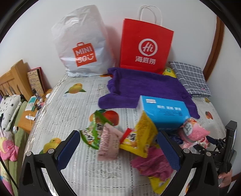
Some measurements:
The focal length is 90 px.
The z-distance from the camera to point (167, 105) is 0.226 m.
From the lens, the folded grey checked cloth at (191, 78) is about 0.430 m away.
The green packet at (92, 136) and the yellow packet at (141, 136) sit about 0.098 m from each other.
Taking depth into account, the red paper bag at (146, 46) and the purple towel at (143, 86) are 0.177 m apart.
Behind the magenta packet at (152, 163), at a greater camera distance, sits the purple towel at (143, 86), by 0.246 m.
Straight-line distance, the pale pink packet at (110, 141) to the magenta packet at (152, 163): 0.091 m.
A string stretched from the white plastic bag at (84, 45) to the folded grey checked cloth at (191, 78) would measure 0.607 m.
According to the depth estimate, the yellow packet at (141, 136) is 0.153 m from the camera.
